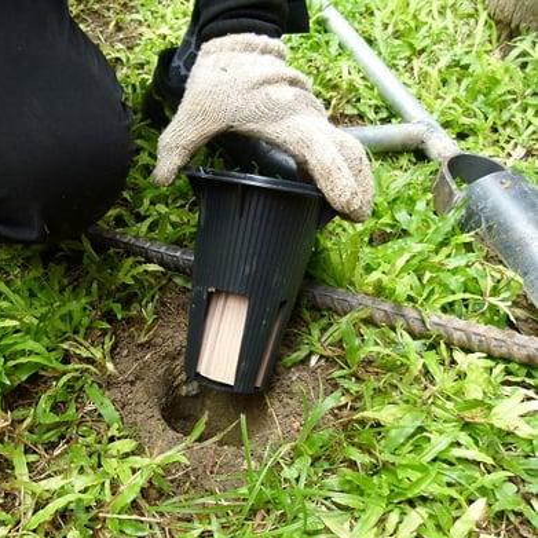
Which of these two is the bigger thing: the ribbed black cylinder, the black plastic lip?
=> ribbed black cylinder
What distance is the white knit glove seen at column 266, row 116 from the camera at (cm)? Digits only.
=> 97.6
